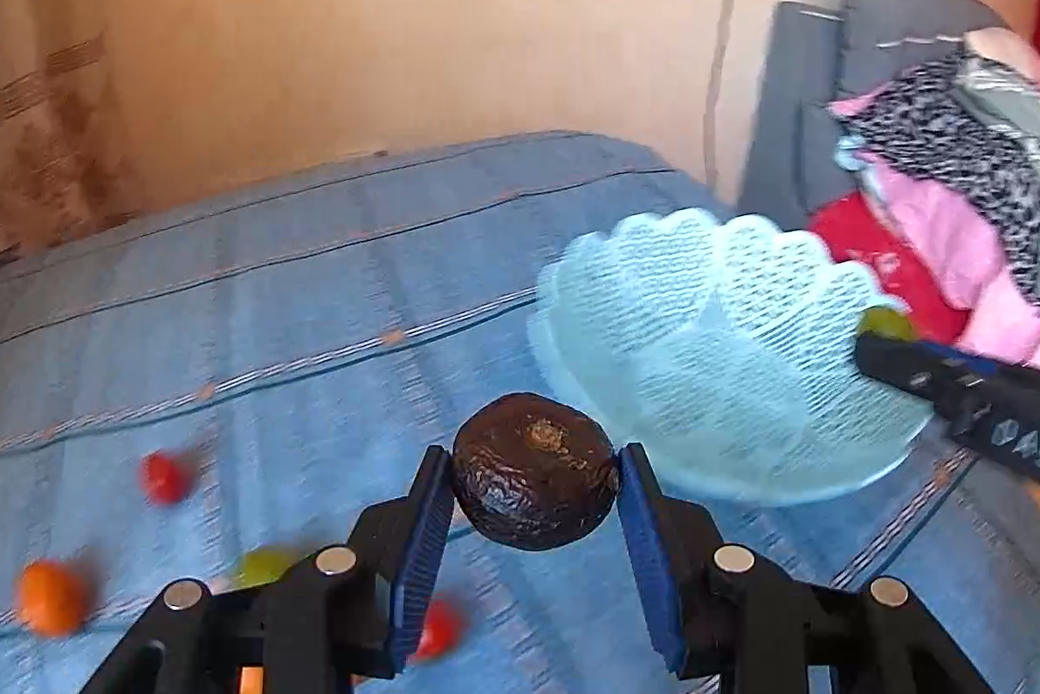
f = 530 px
Q: Were both items moved onto the same ray from the camera without changing their distances, which would be the occluder, the dark avocado or the small red tomato located at (x=164, y=480)?
A: the dark avocado
Q: If I put my fingers on the right side of the small red tomato located at (x=164, y=480), from the camera's view, are they between the small red tomato located at (x=164, y=480) and the dark avocado?
A: yes
Q: If a detector's box for the dark avocado landed squarely on the small red tomato located at (x=164, y=480), is the box displaced to the right or left of where it belongs?
A: left
